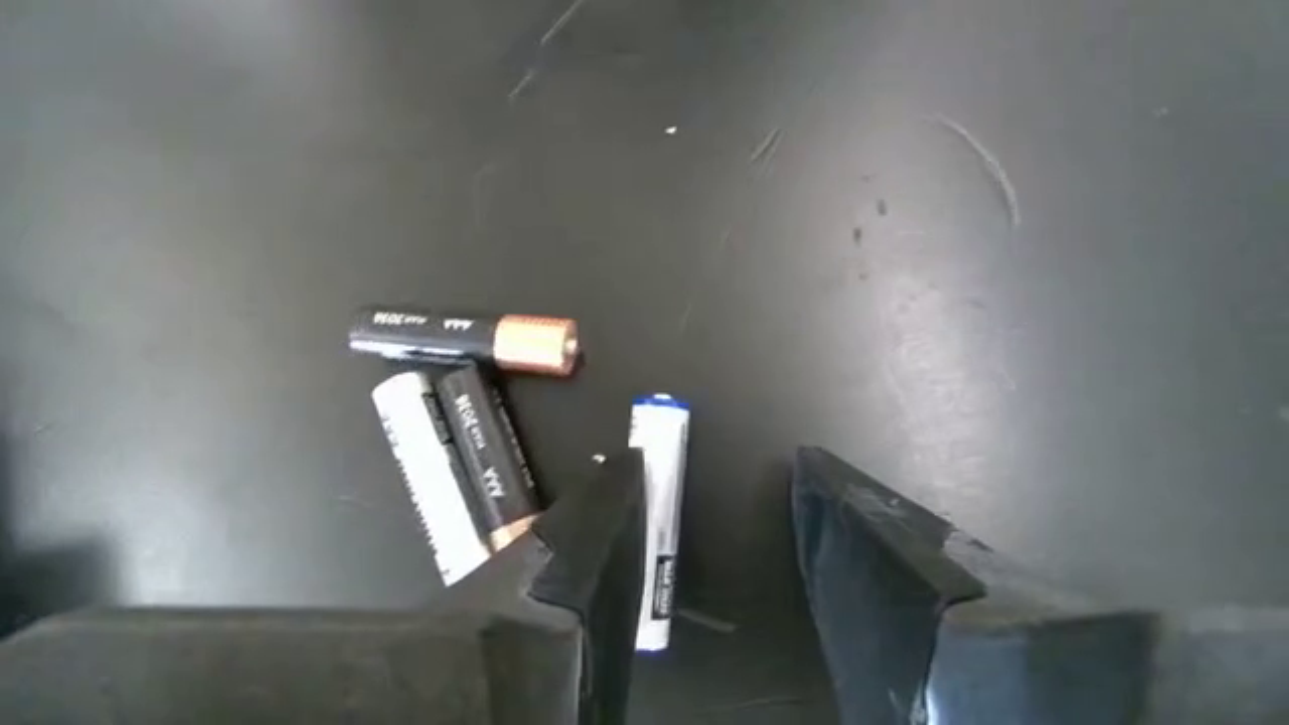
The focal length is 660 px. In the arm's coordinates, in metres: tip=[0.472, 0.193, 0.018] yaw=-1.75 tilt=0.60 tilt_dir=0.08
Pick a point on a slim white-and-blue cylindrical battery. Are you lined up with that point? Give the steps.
Slim white-and-blue cylindrical battery: pixel (659, 512)
Spot straight below the gripper: (717, 481)
Error right in the image ≈ -0.009 m
Error up in the image ≈ -0.006 m
Image right, in the arm's axes = (cos(yaw), sin(yaw)) = (cos(-1.75), sin(-1.75)) = (-0.178, -0.984)
Image up, in the arm's axes = (-sin(yaw), cos(yaw)) = (0.984, -0.178)
Move = error right * image right + error up * image up = -0.009 * (-0.178, -0.984) + (-0.006) * (0.984, -0.178) = (-0.004, 0.010) m
New position = tip + move = (0.472, 0.193) + (-0.004, 0.010) = (0.468, 0.203) m
Distance to move = sqrt((-0.004)^2 + 0.010^2) = 0.011 m
Lined up (within 0.02 m)? 0.011 < 0.02, so yes
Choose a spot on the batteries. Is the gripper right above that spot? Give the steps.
Batteries: pixel (484, 436)
Spot straight below the gripper: (717, 481)
Error right in the image ≈ -0.039 m
Error up in the image ≈ 0.006 m
Image right, in the arm's axes = (cos(yaw), sin(yaw)) = (cos(-1.75), sin(-1.75)) = (-0.178, -0.984)
Image up, in the arm's axes = (-sin(yaw), cos(yaw)) = (0.984, -0.178)
Move = error right * image right + error up * image up = -0.039 * (-0.178, -0.984) + 0.006 * (0.984, -0.178) = (0.013, 0.037) m
New position = tip + move = (0.472, 0.193) + (0.013, 0.037) = (0.485, 0.230) m
Distance to move = sqrt(0.013^2 + 0.037^2) = 0.039 m
Lined up (within 0.02 m)? 0.039 >= 0.02, so no
